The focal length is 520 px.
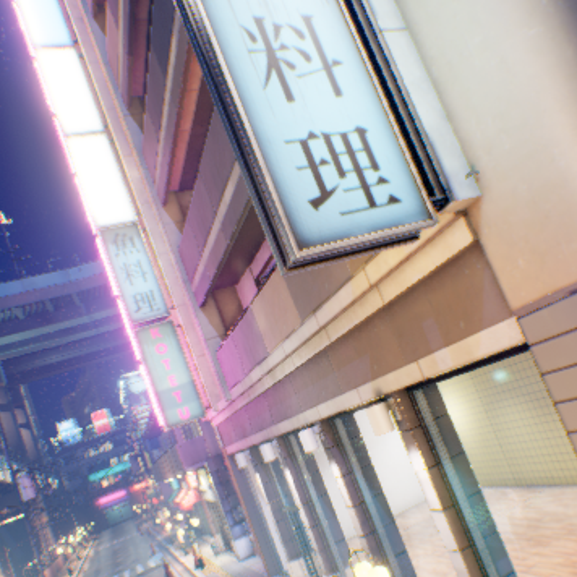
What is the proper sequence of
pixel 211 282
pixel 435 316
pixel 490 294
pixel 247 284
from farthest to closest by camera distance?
pixel 247 284 > pixel 211 282 > pixel 435 316 > pixel 490 294

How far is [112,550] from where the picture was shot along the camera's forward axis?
4616 cm

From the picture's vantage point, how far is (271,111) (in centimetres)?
433

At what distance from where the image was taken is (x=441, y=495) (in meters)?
6.58

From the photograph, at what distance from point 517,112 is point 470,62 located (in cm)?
63

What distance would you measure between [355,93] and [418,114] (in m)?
0.64

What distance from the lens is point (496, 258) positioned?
15.6 ft

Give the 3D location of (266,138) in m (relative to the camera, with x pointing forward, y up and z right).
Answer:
(4.22, 1.13, -0.16)

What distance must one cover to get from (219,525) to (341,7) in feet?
77.2

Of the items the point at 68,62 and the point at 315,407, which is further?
the point at 68,62

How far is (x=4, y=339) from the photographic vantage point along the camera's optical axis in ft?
174

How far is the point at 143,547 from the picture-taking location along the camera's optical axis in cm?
3945

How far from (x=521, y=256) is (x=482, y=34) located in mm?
1895

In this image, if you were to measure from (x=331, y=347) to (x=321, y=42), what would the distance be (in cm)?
466

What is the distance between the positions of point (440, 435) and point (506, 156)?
3.94 metres

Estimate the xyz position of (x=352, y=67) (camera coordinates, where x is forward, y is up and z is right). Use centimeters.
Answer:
(478, 187, 57)

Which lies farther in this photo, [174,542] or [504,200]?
[174,542]

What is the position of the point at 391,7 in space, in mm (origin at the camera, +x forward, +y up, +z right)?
(5271, 2598, 983)

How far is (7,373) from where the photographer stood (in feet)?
222

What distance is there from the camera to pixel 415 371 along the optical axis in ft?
20.8

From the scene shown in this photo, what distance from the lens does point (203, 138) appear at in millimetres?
13912

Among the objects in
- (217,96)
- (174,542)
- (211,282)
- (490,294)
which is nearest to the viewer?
(217,96)

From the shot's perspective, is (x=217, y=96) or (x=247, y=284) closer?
(x=217, y=96)
